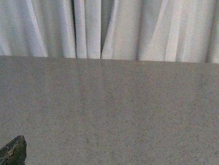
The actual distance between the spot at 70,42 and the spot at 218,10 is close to thirty-eight centimetres.
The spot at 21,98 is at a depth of fifty-four centimetres.
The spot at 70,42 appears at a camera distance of sixty-seven centimetres.
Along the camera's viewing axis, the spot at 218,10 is fifty-seven centimetres out.
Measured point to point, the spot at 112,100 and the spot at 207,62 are thirty centimetres apart.
